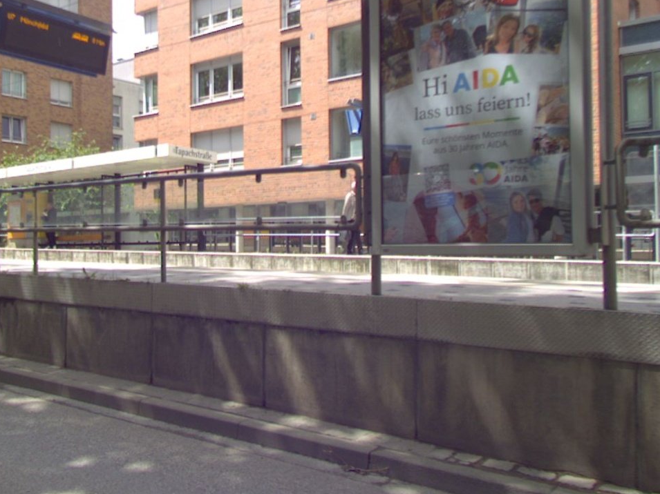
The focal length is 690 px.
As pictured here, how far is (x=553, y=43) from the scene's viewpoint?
162 inches

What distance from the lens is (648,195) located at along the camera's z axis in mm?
3859

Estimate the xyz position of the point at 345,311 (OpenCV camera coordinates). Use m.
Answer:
(0.08, 0.42, 4.68)

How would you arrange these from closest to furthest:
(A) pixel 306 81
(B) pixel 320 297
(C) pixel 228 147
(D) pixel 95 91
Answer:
(B) pixel 320 297 < (A) pixel 306 81 < (C) pixel 228 147 < (D) pixel 95 91

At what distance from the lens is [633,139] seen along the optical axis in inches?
154

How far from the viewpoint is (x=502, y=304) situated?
4549 millimetres

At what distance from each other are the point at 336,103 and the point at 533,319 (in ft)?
66.4

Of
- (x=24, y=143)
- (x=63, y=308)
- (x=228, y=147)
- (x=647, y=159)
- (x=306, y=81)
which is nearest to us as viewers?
(x=647, y=159)

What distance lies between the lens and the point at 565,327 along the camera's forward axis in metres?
3.98

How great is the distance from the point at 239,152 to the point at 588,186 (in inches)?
904

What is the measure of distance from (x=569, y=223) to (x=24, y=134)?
1649 inches

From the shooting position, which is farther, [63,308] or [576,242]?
[63,308]

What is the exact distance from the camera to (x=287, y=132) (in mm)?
25010

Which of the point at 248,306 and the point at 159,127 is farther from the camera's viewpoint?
the point at 159,127

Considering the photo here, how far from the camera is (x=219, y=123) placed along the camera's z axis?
1037 inches

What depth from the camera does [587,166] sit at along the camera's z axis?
157 inches

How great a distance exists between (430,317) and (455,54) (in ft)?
5.17

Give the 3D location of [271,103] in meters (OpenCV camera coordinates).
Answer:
(-2.19, -5.11, 25.02)

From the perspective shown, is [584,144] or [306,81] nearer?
[584,144]

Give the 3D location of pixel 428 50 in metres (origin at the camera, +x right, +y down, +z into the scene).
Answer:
(0.60, -1.21, 4.45)

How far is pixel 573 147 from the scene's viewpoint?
157 inches

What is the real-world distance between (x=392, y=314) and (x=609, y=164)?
1468mm

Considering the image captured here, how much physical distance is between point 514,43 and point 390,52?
2.60 feet
